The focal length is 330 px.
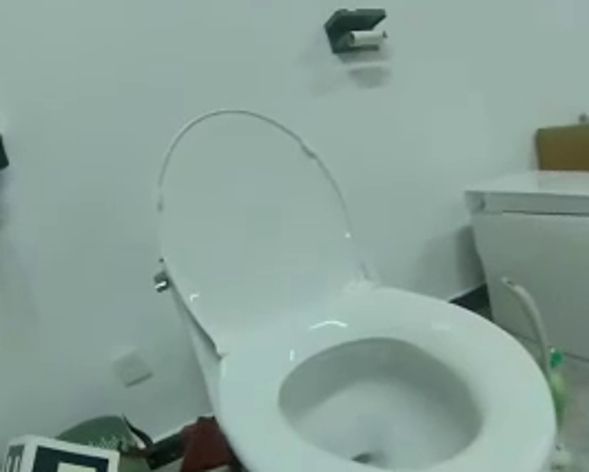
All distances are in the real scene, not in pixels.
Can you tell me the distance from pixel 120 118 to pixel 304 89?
52.6 cm

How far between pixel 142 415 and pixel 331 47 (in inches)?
50.92

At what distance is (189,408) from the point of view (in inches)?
36.51

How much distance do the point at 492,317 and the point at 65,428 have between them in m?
1.543

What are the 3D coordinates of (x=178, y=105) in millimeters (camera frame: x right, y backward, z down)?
(-314, -931, -371)

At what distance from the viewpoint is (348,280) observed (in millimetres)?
644

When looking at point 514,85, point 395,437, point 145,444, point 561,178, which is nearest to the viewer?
point 395,437

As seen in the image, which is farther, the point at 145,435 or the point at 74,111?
the point at 74,111

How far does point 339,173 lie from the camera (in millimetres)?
1082

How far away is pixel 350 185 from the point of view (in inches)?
43.07

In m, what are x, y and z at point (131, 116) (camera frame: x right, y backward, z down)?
(-0.433, -0.893, -0.342)

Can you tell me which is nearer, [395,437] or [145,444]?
[395,437]

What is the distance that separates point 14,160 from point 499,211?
138.8 cm

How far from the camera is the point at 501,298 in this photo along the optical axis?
3.472 ft

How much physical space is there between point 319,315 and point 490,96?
4.127 ft

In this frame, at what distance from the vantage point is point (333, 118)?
3.514ft

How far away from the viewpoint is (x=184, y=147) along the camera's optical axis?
2.095ft

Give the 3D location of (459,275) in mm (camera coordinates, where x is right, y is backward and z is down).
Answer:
(655, -1255, 132)

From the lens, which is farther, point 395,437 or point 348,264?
point 348,264

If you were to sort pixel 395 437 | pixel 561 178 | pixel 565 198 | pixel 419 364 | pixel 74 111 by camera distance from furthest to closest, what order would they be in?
pixel 561 178
pixel 74 111
pixel 565 198
pixel 395 437
pixel 419 364

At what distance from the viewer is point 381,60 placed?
112.3cm

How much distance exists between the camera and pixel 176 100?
92.9 cm

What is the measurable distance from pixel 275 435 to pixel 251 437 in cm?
2.6
